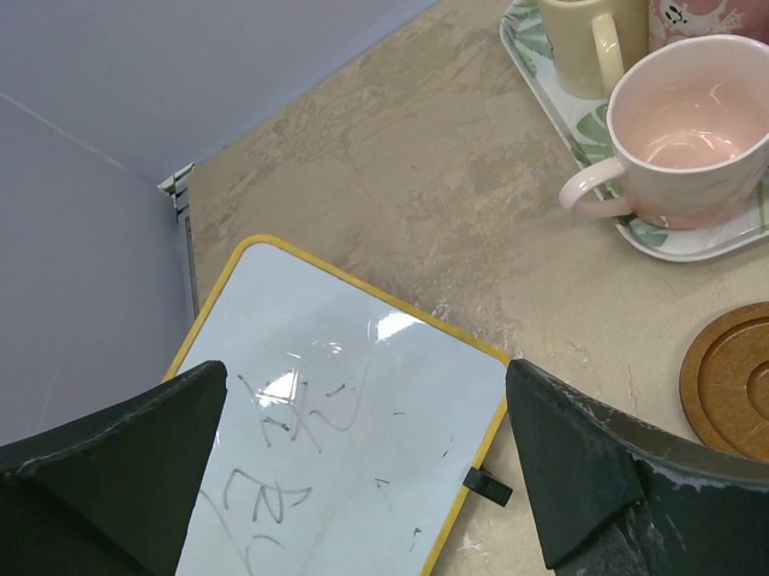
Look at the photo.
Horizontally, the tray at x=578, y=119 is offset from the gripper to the right.
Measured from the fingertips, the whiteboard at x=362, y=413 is 170 mm away.
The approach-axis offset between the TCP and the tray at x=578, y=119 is 281 mm.
